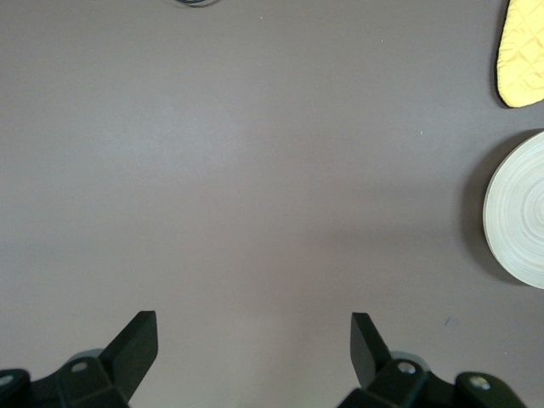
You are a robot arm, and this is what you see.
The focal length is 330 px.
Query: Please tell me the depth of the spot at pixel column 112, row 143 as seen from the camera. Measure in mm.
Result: 626 mm.
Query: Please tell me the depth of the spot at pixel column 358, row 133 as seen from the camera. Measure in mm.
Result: 610 mm.
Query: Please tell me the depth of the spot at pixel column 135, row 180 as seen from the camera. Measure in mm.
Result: 636 mm.
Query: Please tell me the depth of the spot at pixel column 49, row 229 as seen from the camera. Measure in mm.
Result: 655 mm.
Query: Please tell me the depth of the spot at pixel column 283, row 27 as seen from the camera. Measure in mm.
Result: 587 mm.
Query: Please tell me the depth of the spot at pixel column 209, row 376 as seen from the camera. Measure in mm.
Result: 692 mm.
